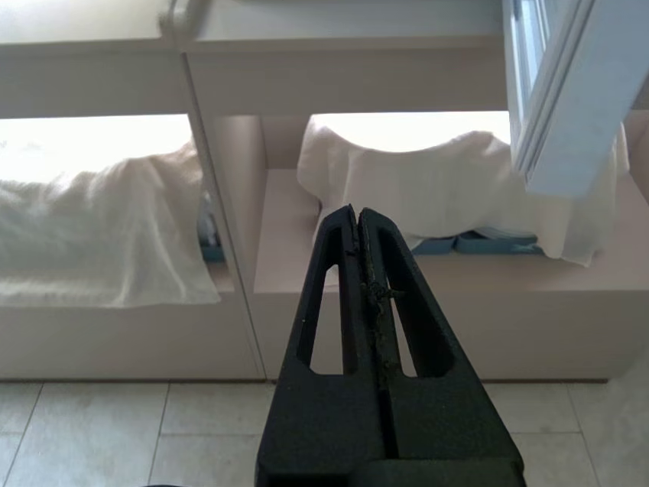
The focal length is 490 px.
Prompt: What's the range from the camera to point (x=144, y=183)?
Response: 33.5 in

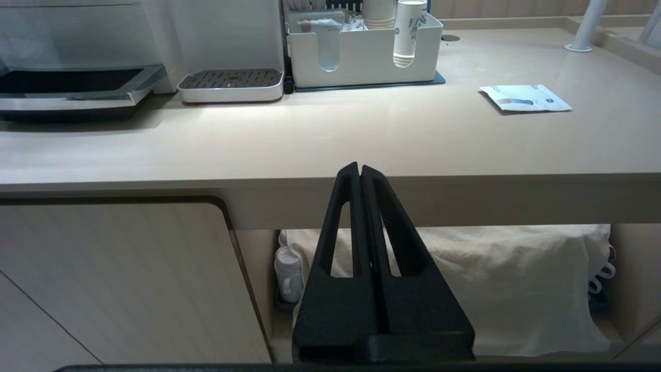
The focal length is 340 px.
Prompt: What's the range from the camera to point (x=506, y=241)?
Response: 29.1 in

